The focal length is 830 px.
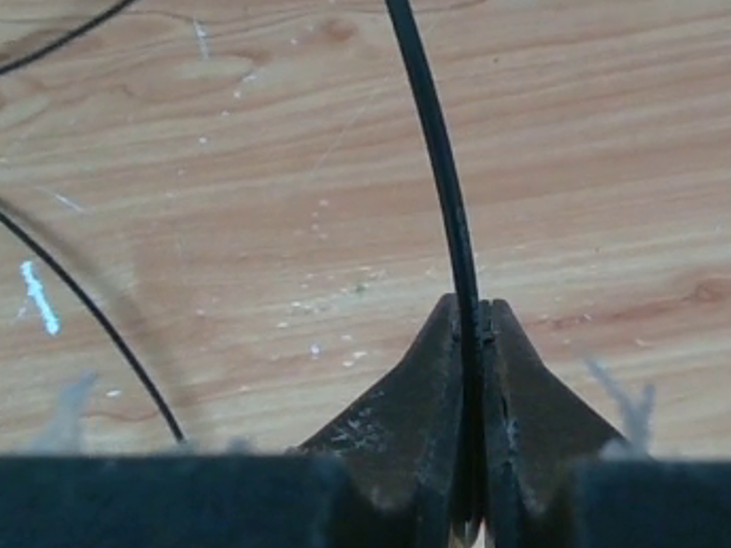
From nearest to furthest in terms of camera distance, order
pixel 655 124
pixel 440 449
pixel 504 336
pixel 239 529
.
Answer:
1. pixel 239 529
2. pixel 440 449
3. pixel 504 336
4. pixel 655 124

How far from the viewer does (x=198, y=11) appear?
0.941 ft

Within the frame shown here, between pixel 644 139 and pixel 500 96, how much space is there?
54mm

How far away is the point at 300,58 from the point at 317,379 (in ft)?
0.366

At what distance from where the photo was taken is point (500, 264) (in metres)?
0.290

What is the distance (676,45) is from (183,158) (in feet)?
0.585

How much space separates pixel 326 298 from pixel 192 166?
0.211ft

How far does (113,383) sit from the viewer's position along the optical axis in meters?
0.300

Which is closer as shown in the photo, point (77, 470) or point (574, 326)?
point (77, 470)

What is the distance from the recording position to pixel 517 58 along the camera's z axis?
28.3cm

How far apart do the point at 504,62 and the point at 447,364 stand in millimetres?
198

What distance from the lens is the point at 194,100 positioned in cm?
29.0

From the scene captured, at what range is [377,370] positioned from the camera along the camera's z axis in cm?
29.6

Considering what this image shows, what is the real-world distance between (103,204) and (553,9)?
0.557ft

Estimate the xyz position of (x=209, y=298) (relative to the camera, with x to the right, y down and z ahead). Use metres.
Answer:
(-0.053, 0.008, 0.296)

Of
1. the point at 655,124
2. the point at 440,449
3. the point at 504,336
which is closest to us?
the point at 440,449

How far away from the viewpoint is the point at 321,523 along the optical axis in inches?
1.37

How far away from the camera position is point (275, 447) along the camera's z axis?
0.299 m

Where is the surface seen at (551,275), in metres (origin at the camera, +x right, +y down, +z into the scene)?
(0.066, 0.000, 0.290)

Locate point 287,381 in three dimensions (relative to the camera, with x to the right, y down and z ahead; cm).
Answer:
(-2.6, 3.7, 29.7)

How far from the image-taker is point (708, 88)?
28.1 cm

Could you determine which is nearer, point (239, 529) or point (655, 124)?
point (239, 529)

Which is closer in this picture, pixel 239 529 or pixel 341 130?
pixel 239 529
